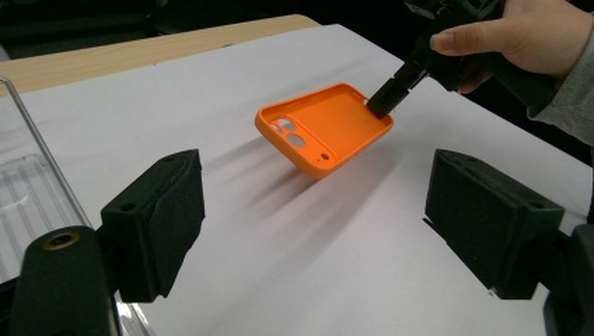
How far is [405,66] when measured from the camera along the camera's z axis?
28.3 centimetres

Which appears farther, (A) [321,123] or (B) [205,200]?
(A) [321,123]

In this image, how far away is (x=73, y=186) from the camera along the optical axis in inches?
9.33

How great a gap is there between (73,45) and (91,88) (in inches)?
56.40

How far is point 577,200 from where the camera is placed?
1.281 feet

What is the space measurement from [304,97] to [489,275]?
0.766 ft

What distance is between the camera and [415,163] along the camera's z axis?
365 millimetres

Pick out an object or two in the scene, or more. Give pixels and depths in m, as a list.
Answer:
- orange phone case (322, 129): 0.280 m

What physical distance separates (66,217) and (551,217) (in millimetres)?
271

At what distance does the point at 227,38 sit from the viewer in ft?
1.66

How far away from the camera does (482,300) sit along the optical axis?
0.838ft

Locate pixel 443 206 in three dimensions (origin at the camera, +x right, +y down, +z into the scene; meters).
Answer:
(0.046, 0.012, 0.094)

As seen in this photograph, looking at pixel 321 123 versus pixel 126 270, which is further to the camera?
pixel 321 123

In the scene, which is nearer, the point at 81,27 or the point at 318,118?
the point at 318,118

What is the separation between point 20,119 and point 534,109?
1.488 feet

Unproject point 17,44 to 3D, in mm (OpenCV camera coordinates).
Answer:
(-1205, -536, 1310)

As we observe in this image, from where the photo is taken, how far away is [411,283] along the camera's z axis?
0.25 metres

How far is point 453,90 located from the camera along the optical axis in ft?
0.93
